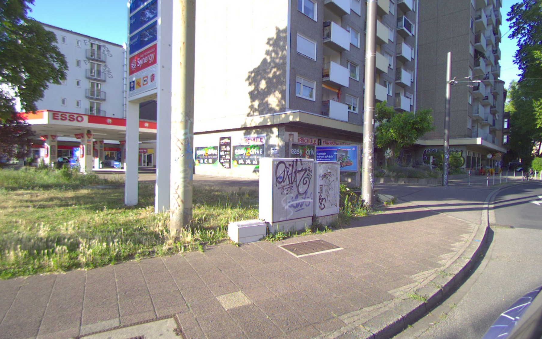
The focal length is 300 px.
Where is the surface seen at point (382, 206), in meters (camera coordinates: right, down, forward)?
(3.40, 1.10, 9.20)

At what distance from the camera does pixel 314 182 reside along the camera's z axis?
6.12 metres

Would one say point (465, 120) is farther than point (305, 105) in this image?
Yes

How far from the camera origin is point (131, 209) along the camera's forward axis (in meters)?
6.95

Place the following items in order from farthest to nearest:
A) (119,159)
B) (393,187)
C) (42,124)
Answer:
(119,159)
(42,124)
(393,187)

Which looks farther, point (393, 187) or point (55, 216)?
point (393, 187)

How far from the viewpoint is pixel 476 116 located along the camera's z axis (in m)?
38.0

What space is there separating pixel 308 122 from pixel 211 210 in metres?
13.6

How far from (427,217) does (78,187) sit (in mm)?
11995

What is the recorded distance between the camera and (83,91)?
142 feet

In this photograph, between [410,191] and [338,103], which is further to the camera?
[338,103]

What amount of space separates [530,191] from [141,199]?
19873mm

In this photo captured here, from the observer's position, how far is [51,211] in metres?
6.44

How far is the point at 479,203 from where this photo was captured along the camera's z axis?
11.7 metres

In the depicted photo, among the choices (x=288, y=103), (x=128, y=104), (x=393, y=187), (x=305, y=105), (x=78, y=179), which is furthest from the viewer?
(x=305, y=105)

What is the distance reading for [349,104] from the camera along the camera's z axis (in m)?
23.5

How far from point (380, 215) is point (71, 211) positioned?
286 inches

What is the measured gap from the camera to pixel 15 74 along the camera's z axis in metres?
9.58

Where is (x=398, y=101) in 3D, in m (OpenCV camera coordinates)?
(13.83, -7.07, 32.36)

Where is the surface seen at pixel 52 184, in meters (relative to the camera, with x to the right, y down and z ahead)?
(-8.69, 0.58, 11.90)

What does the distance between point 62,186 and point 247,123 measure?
12.1 m

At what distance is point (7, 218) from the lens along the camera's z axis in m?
5.67

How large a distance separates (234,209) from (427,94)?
1452 inches
